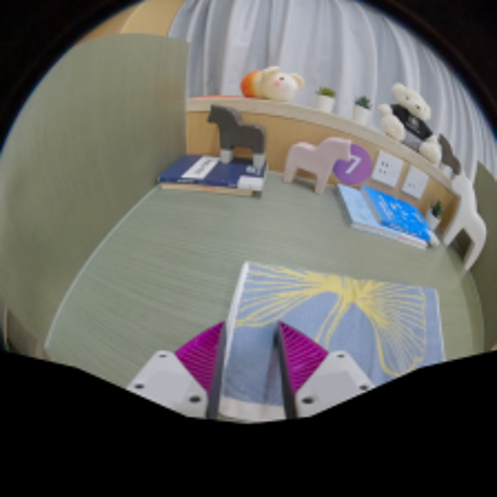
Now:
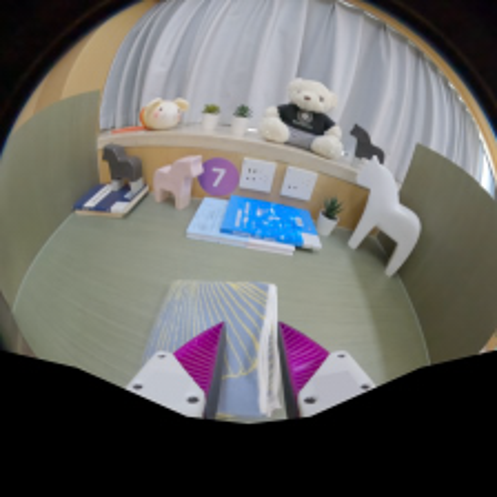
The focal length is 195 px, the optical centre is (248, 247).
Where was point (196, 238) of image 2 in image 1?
[360, 228]
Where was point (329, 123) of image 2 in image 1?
[428, 131]
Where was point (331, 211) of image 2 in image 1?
[436, 211]
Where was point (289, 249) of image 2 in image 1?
[424, 244]
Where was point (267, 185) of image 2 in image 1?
[394, 180]
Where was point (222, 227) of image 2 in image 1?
[381, 219]
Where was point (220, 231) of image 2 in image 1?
[380, 223]
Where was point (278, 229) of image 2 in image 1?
[413, 225]
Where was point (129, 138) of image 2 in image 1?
[243, 103]
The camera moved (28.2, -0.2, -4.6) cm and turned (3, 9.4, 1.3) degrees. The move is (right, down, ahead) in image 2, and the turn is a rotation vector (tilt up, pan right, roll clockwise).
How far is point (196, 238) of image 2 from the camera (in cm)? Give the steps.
Match in image 1: (360, 228)
Lens distortion: too large to triangulate
Depth ≈ 42.7 cm
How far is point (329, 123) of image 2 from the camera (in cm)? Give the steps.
Match in image 1: (428, 131)
Lens distortion: too large to triangulate
Depth ≈ 45.3 cm
